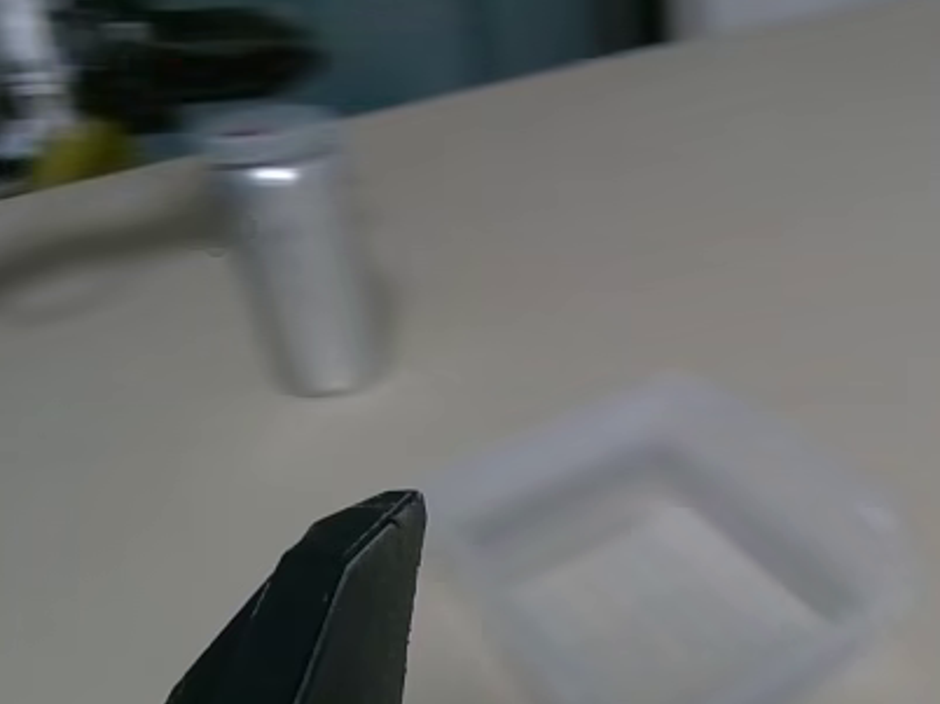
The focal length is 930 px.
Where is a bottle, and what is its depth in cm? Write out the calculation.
Pixel: (270, 153)
Opposite edges: (259, 106), (336, 393)
Apparent span = sqrt((336 - 259)^2 + (393 - 106)^2) = 297 px
Physical span ≈ 12.5 cm
Depth = focal length * physical span / apparent span = 930 * 12.5 / 297 = 39.1 cm
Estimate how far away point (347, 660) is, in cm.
9.4
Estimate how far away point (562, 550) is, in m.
0.310
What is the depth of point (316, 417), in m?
0.409
